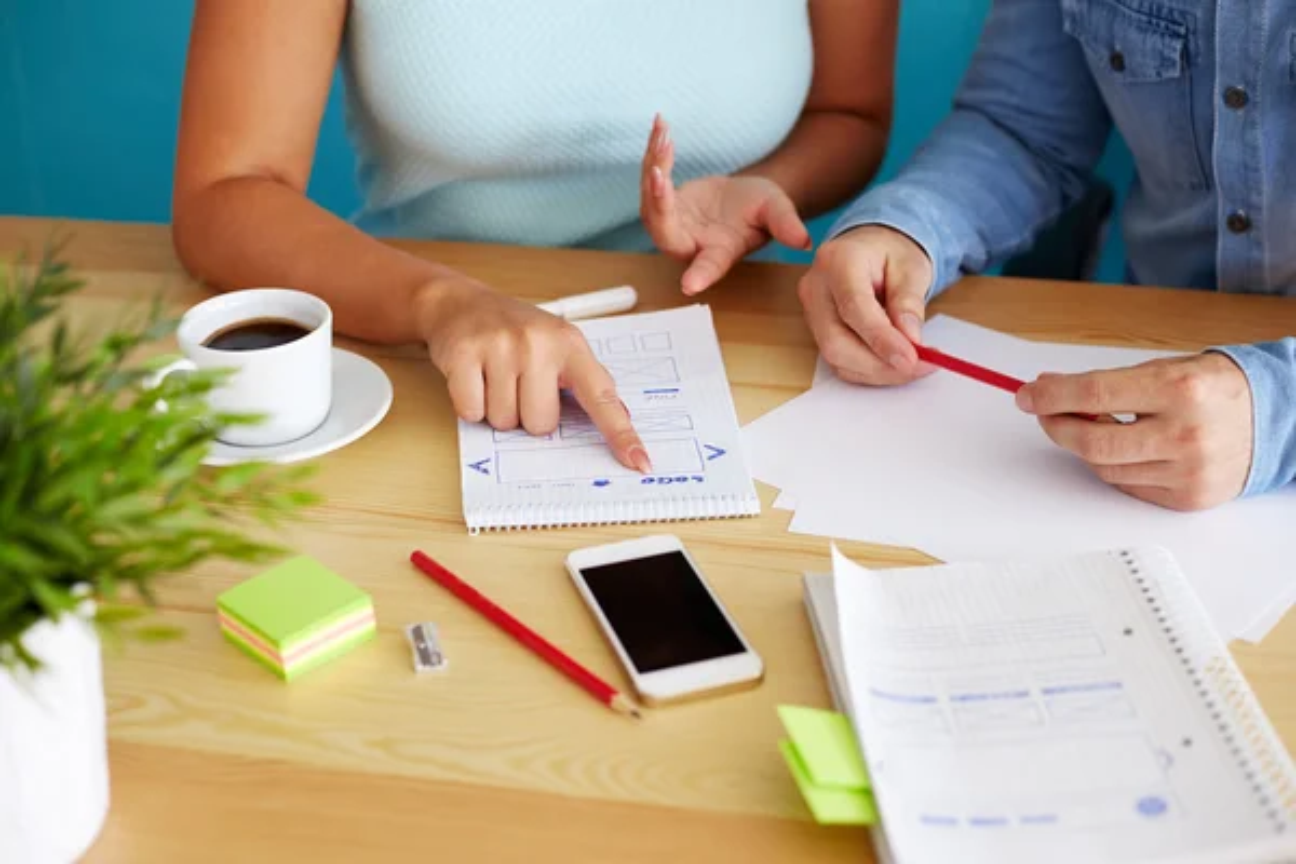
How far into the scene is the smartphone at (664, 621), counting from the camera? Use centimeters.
I'd say 113.8 cm.

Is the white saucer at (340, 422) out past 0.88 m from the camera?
Yes

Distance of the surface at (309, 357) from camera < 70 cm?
No

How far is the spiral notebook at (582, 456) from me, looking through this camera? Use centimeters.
Maybe 128.5 cm.

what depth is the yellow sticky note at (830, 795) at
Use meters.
Maybe 1.022 m.

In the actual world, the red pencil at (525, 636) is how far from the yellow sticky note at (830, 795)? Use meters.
I get 0.193 m.

